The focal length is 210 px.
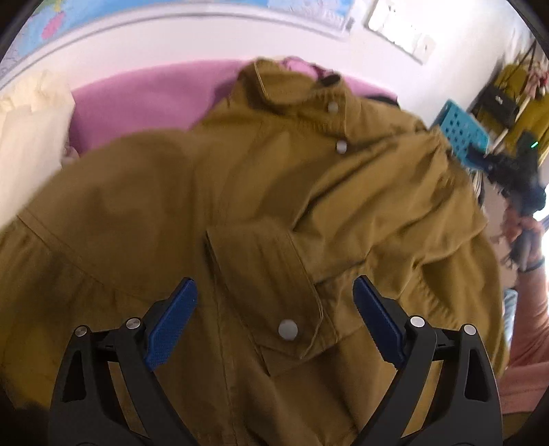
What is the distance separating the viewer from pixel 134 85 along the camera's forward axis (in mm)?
159

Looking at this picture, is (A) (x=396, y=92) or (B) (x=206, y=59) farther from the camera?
(A) (x=396, y=92)

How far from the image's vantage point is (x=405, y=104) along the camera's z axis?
412 millimetres

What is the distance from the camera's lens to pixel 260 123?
8.15 inches

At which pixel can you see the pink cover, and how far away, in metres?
[144,100], 0.177 metres

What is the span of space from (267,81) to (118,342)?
0.820ft

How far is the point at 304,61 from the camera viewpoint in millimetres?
255

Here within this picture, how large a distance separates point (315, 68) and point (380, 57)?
17.0 cm

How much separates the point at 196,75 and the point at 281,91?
0.100 meters

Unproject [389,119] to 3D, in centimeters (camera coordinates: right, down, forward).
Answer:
(16.6, -14.3, 23.8)

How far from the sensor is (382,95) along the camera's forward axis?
1.160ft

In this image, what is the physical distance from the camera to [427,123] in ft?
1.695

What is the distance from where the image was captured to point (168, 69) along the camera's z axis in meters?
0.185

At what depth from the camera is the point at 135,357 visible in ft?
0.153

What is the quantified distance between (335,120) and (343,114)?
0.013 meters

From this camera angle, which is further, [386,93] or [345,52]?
[386,93]

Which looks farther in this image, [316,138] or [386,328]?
[316,138]

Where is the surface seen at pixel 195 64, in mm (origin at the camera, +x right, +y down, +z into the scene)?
(-95, -198, 198)
